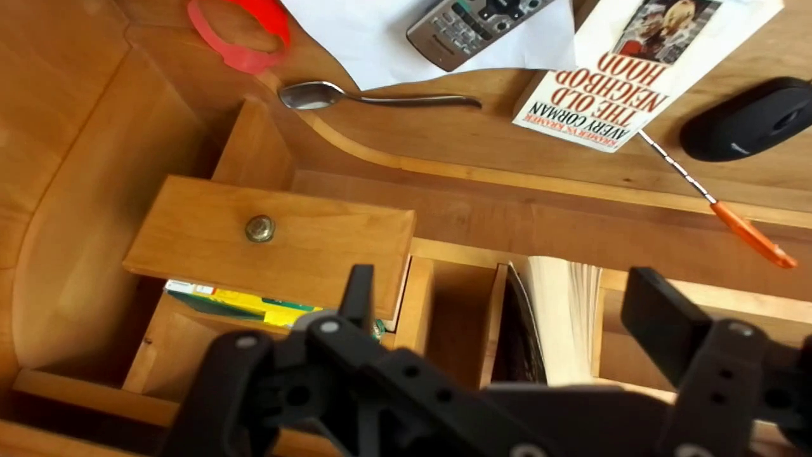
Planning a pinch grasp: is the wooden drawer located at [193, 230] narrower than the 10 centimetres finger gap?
yep
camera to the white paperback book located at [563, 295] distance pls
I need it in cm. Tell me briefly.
The camera is 34.3 centimetres from the white paperback book located at [563, 295].
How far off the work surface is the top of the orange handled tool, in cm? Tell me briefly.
Its top is 8.3 centimetres up.
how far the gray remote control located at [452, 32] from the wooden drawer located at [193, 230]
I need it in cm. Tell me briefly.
24.3 centimetres or so.
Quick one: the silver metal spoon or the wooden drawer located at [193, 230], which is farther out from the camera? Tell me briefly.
The silver metal spoon, it's more distant.
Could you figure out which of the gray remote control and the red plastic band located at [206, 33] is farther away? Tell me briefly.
The red plastic band.
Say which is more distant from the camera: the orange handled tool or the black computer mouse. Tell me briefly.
the orange handled tool
